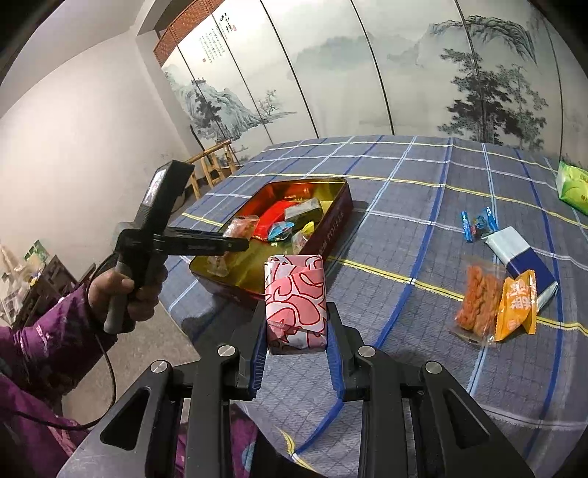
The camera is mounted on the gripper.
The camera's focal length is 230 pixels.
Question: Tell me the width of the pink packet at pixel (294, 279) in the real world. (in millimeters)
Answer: Something like 29 millimetres.

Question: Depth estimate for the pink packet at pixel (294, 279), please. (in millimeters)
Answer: 113 millimetres.

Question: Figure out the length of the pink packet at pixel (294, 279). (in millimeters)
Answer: Roughly 49 millimetres at its longest.

